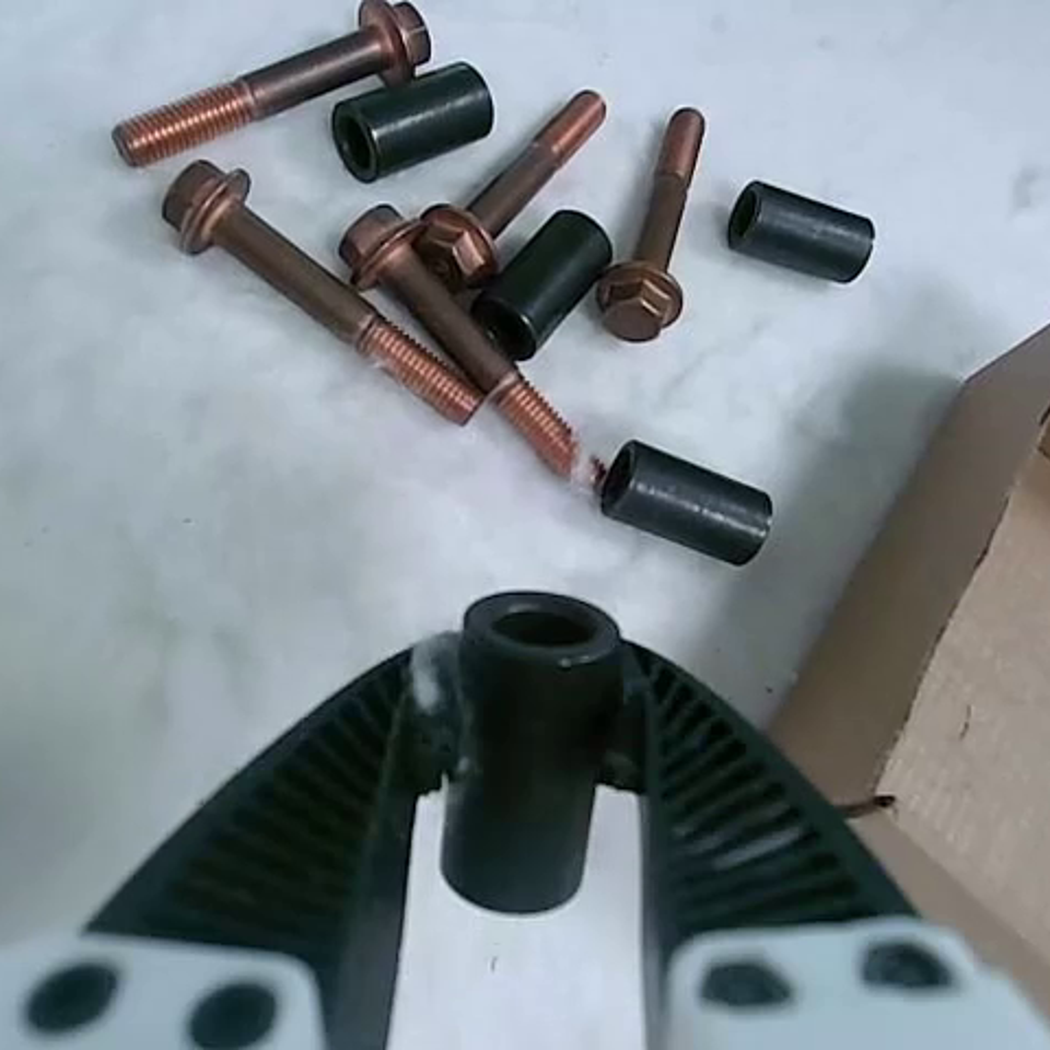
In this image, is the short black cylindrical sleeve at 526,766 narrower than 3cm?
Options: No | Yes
Yes
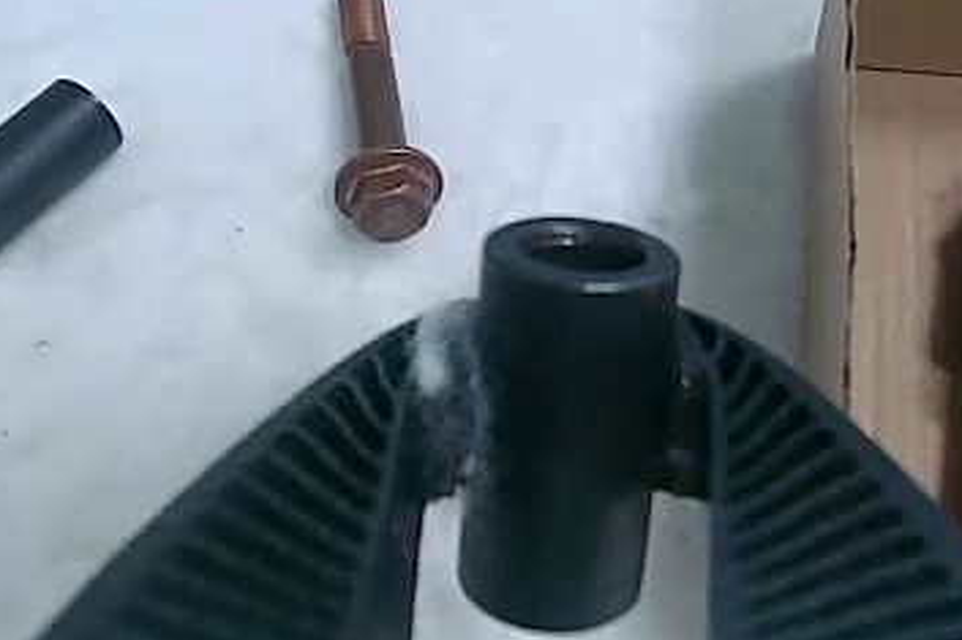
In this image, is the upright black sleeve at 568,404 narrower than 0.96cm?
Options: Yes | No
No
